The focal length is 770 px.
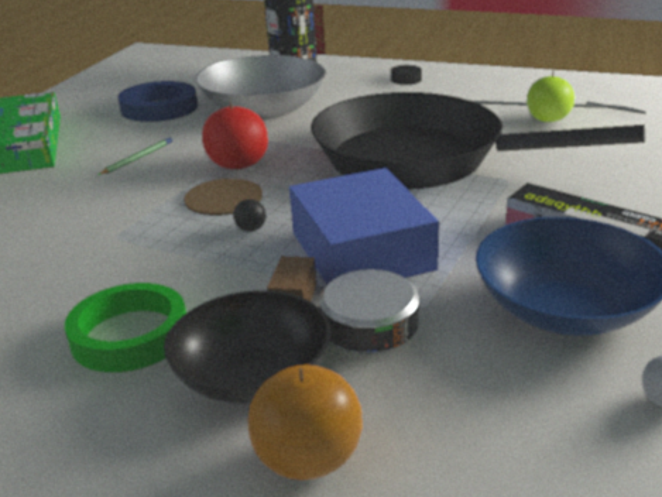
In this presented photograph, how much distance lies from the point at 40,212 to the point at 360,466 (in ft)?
1.764

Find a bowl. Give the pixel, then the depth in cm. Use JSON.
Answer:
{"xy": [573, 274], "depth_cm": 72.1}

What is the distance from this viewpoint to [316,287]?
2.418 feet

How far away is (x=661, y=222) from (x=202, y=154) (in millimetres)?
576

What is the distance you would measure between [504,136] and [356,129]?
219 mm

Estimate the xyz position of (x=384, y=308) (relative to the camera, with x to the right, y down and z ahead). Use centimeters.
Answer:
(4.5, 5.0, 63.8)

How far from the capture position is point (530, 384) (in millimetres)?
598

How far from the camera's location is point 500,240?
2.359 ft

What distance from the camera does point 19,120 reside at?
105.1 cm

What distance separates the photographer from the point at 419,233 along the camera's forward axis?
2.368ft

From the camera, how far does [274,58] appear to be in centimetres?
121.4

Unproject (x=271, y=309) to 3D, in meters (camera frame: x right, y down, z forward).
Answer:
(-0.050, 0.053, 0.666)

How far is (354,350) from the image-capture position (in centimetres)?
64.0

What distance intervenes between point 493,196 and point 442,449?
40.9 centimetres

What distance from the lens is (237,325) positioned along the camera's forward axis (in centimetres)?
66.4
